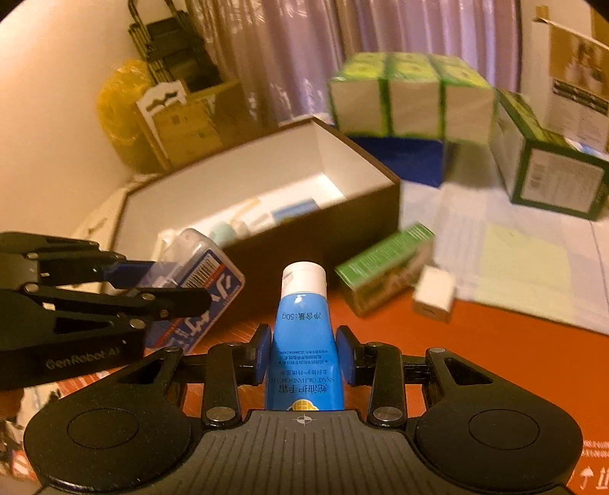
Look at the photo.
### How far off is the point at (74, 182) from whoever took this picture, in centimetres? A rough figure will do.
Roughly 114 centimetres from the viewpoint.

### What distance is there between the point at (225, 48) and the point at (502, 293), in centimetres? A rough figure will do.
roughly 196 centimetres

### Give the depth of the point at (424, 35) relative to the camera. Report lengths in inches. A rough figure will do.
It's roughly 36 inches from the lens.

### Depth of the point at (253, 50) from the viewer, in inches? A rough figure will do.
Close to 53 inches.

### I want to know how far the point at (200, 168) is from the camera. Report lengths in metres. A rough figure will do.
0.42 metres.

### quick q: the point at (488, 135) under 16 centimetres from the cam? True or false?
False.

